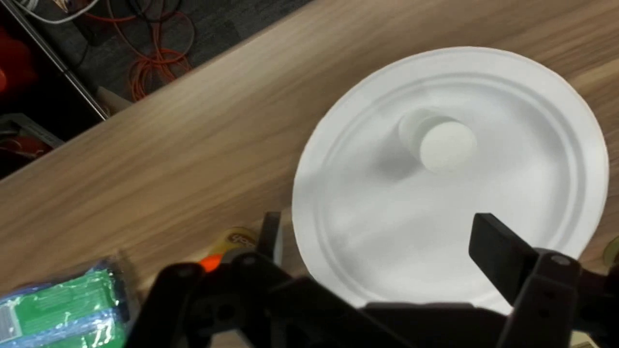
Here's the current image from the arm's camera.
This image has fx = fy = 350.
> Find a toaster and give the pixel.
not in the image
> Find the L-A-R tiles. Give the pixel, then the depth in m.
not in the image
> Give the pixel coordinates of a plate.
(411, 241)
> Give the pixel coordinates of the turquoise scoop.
not in view
